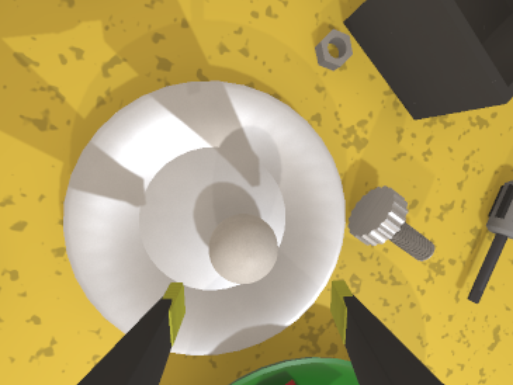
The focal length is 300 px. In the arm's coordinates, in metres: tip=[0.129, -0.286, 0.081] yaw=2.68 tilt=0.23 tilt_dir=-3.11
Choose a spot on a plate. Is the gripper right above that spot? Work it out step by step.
Plate: pixel (183, 191)
Where the gripper would land: (246, 272)
Error right in the picture ~ -0.032 m
Error up in the picture ~ 0.039 m
Picture right, in the arm's axes = (cos(yaw), sin(yaw)) = (cos(2.68), sin(2.68)) = (-0.895, 0.445)
Picture up, in the arm's axes = (-sin(yaw), cos(yaw)) = (-0.445, -0.895)
Move = error right * picture right + error up * picture up = -0.032 * (-0.895, 0.445) + 0.039 * (-0.445, -0.895) = (0.011, -0.049) m
Goal = tip + move = (0.129, -0.286) + (0.011, -0.049) = (0.140, -0.335) m
Length of the move = sqrt(0.011**2 + (-0.049)**2) = 0.050 m
Lined up (within 0.02 m)? 0.050 >= 0.02, so no
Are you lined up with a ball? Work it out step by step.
Ball: pixel (243, 249)
Where the gripper would land: (246, 272)
Error right in the picture ~ -0.002 m
Error up in the picture ~ 0.013 m
Picture right, in the arm's axes = (cos(yaw), sin(yaw)) = (cos(2.68), sin(2.68)) = (-0.895, 0.445)
Picture up, in the arm's axes = (-sin(yaw), cos(yaw)) = (-0.445, -0.895)
Move = error right * picture right + error up * picture up = -0.002 * (-0.895, 0.445) + 0.013 * (-0.445, -0.895) = (-0.004, -0.013) m
Goal = tip + move = (0.129, -0.286) + (-0.004, -0.013) = (0.125, -0.299) m
Length of the move = sqrt((-0.004)**2 + (-0.013)**2) = 0.014 m
Lined up (within 0.02 m)? 0.014 < 0.02, so yes
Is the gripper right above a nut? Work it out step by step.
Nut: pixel (340, 45)
Where the gripper would land: (246, 272)
Error right in the picture ~ 0.069 m
Error up in the picture ~ 0.129 m
Picture right, in the arm's axes = (cos(yaw), sin(yaw)) = (cos(2.68), sin(2.68)) = (-0.895, 0.445)
Picture up, in the arm's axes = (-sin(yaw), cos(yaw)) = (-0.445, -0.895)
Move = error right * picture right + error up * picture up = 0.069 * (-0.895, 0.445) + 0.129 * (-0.445, -0.895) = (-0.119, -0.085) m
Goal = tip + move = (0.129, -0.286) + (-0.119, -0.085) = (0.010, -0.371) m
Length of the move = sqrt((-0.119)**2 + (-0.085)**2) = 0.146 m
Lined up (within 0.02 m)? 0.146 >= 0.02, so no
